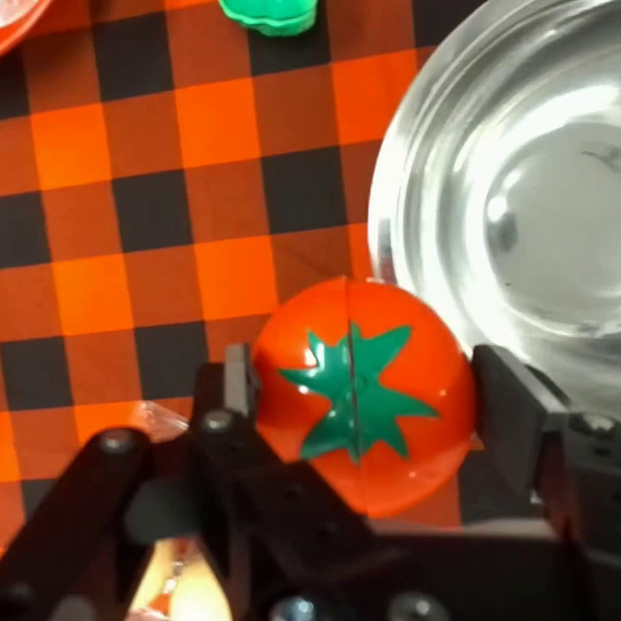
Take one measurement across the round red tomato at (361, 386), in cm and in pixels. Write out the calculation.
Real size ≈ 5.9 cm
Opposite edges: (267, 321), (463, 457)
Size in the image = √((463 − 267)² + (457 − 321)²) = 239 px
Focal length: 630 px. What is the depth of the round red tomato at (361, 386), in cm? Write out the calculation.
Depth = focal length × real size / size in the image = 630 × 5.9 / 239 = 15.6 cm
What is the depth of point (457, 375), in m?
0.152
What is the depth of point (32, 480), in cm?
36.9
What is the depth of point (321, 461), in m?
0.152
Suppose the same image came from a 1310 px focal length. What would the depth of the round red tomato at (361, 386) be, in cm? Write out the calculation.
Depth = focal length × real size / size in the image = 1310 × 5.9 / 239 = 32.3 cm
